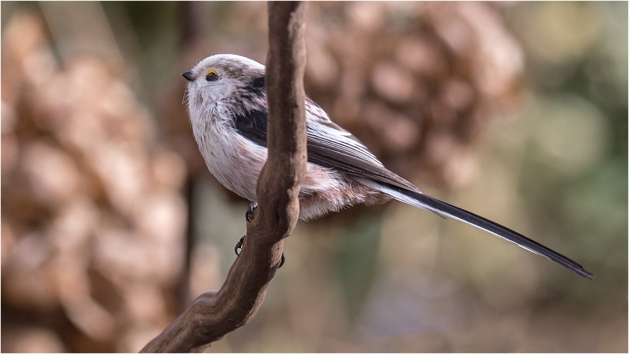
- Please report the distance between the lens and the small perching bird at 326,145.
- In camera coordinates, the small perching bird at 326,145 has a depth of 20.1 cm.
